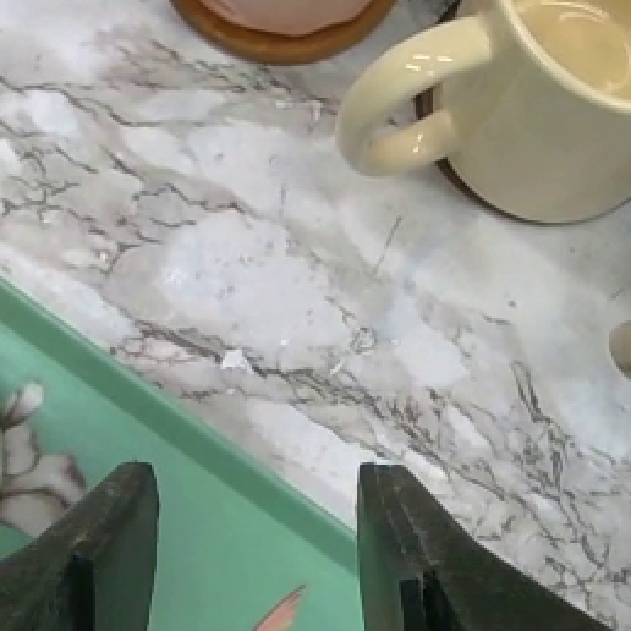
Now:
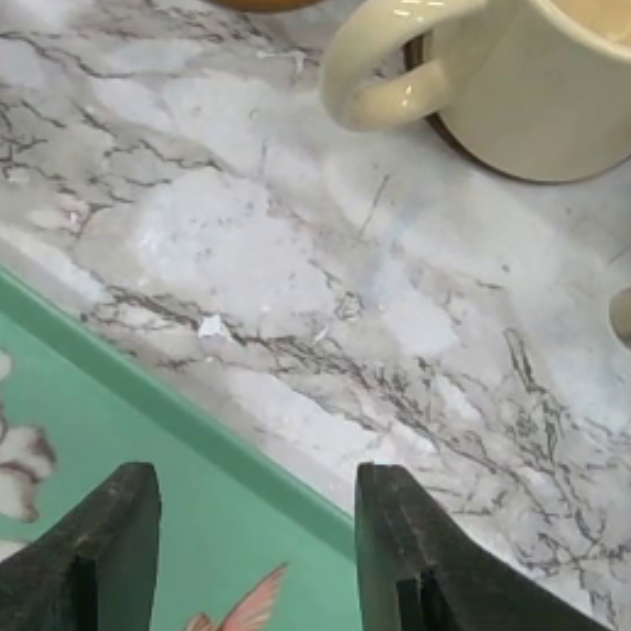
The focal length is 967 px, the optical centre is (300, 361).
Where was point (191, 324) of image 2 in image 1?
[214, 357]
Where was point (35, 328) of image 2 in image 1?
[67, 361]
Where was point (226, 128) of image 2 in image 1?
[247, 172]
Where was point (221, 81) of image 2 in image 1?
[243, 129]
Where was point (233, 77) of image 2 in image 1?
[254, 125]
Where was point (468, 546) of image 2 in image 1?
on the gripper
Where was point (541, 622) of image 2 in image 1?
on the gripper
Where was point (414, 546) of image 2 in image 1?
on the gripper
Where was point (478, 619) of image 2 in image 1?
on the gripper
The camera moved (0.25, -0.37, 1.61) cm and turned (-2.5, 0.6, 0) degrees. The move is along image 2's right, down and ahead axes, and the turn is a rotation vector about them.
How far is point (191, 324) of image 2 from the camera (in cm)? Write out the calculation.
In image 1: (214, 357)
Lens distortion: small
Without the rotation = (214, 357) rotated by (2.5, -0.6, 0) degrees = (204, 315)
Parallax in x = 204 - 191 = 13 px
Pixels from centre = 204 - 300 = -96 px
Depth = (focal length * move right - pixels from centre * move ahead) / parallax = (967 * 0.25 - (-96) * 1.61) / 13 = (241.75 - (-154.56)) / 13 = 396.31 / 13 = 30.5 cm
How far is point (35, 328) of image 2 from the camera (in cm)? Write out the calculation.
In image 1: (67, 361)
Lens distortion: small
Without the rotation = (67, 361) rotated by (2.5, -0.6, 0) degrees = (56, 319)
Parallax in x = 56 - 35 = 21 px
Pixels from centre = 56 - 300 = -244 px
Depth = (focal length * move right - pixels from centre * move ahead) / parallax = (967 * 0.25 - (-244) * 1.61) / 21 = (241.75 - (-392.84)) / 21 = 634.59 / 21 = 30.2 cm
